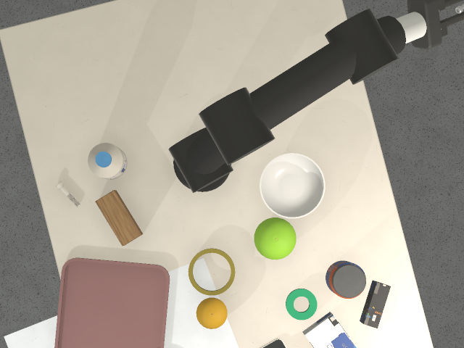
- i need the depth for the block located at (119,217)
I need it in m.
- 2.42 m
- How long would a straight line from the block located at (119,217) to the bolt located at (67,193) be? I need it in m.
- 0.12 m
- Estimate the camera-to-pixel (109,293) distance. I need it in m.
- 2.47 m
